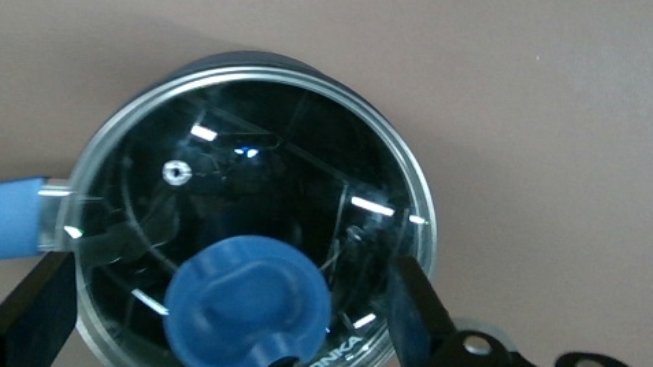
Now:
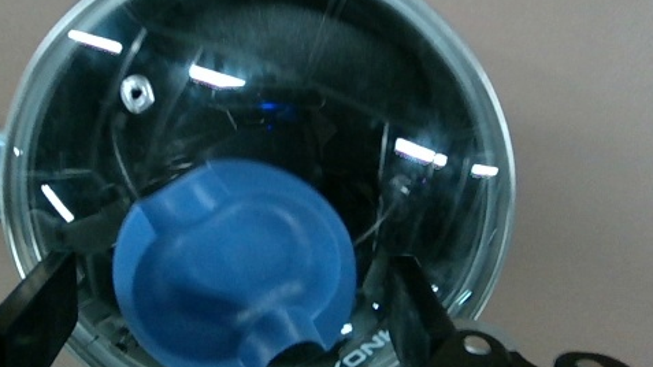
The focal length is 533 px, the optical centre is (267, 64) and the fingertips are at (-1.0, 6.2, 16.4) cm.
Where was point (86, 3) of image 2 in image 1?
[138, 103]
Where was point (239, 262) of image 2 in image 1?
[249, 301]
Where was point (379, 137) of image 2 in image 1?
[339, 195]
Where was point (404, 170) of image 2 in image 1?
[357, 222]
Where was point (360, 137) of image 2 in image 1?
[325, 195]
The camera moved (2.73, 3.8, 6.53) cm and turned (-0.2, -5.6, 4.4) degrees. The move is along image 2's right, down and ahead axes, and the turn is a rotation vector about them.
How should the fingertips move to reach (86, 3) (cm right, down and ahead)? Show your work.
Same point in image 1: (138, 103)
Lens distortion: small
Corrected for the turn = (138, 103) rotated by (0.2, 5.6, -4.4) degrees = (195, 108)
Shift in x = 195 − 86 = 109 px
Pixels from centre = 195 − 267 = -72 px
Depth = (focal length × move right − pixels from centre × move ahead) ÷ shift = (533 × 2.73 − (-72) × 6.53) ÷ 109 = (1455.09 − (-470.16)) ÷ 109 = 1925.25 ÷ 109 = 17.7 cm
Right of the camera = (x − centre x) × depth ÷ focal length = (86 − 267) × 17.7 ÷ 533 = -6.0 cm
Down from the camera = (y − centre y) × depth ÷ focal length = (3 − 64) × 17.7 ÷ 533 = -2.0 cm
Offset = (right, down, depth) − fingertips = (-6.0, -2.0, 17.7) − (-1.0, 6.2, 16.4) = (-5.0, -8.2, 1.3) cm
Would closing now pinch that exact spot? no
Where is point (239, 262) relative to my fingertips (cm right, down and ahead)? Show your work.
Same point in image 1: (249, 301)
Lens distortion: small
Corrected for the turn = (249, 301) rotated by (0.2, 5.6, -4.4) degrees = (319, 298)
Shift in x = 319 − 239 = 80 px
Pixels from centre = 319 − 267 = 52 px
Depth = (focal length × move right − pixels from centre × move ahead) ÷ shift = (533 × 2.73 − 52 × 6.53) ÷ 80 = (1455.09 − 339.56) ÷ 80 = 1115.53 ÷ 80 = 13.9 cm
Right of the camera = (x − centre x) × depth ÷ focal length = (239 − 267) × 13.9 ÷ 533 = -0.7 cm
Down from the camera = (y − centre y) × depth ÷ focal length = (262 − 64) × 13.9 ÷ 533 = 5.2 cm
Offset = (right, down, depth) − fingertips = (-0.7, 5.2, 13.9) − (-1.0, 6.2, 16.4) = (0.3, -1.0, -2.5) cm
Would closing now pinch that exact spot? maybe
